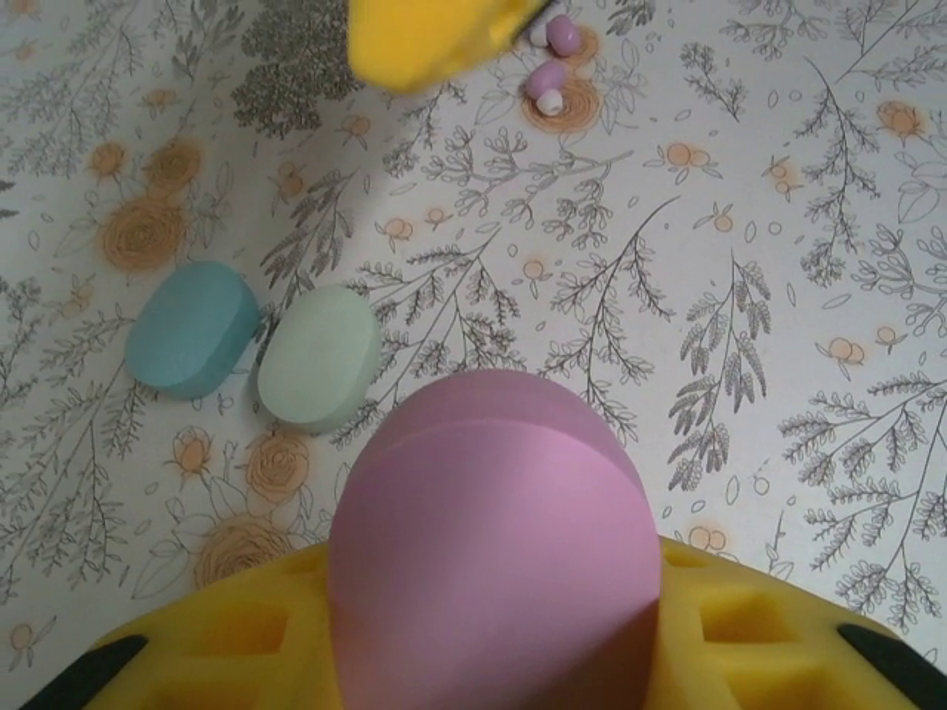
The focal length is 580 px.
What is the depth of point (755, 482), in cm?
22.1
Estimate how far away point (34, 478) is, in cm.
24.4
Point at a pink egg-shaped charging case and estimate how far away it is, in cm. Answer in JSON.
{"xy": [494, 555], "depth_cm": 6.2}
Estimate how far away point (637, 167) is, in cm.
27.6
